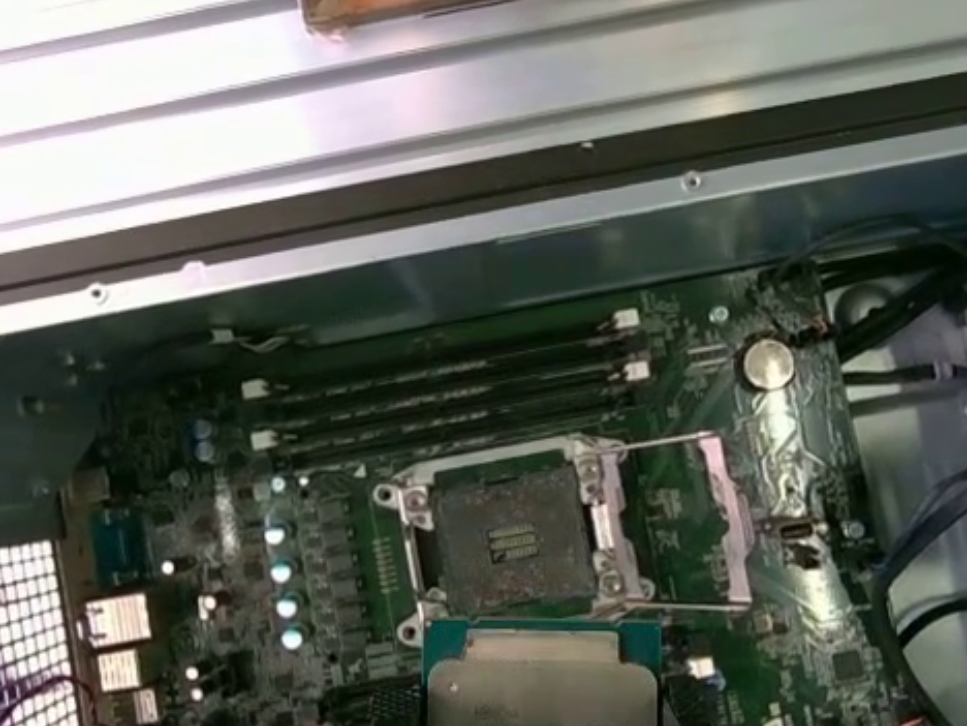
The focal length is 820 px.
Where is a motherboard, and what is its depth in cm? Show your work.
Pixel: (622, 456)
Edges: (90, 608), (870, 531)
Apparent span = √((870 - 90)² + (608 - 531)²) = 784 px
Real span ≈ 30.0 cm
Depth = focal length · real span / apparent span = 820 · 30.0 / 784 = 31.4 cm
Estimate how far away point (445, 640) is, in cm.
15.8
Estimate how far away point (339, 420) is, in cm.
33.0
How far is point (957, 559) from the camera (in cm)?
33.8
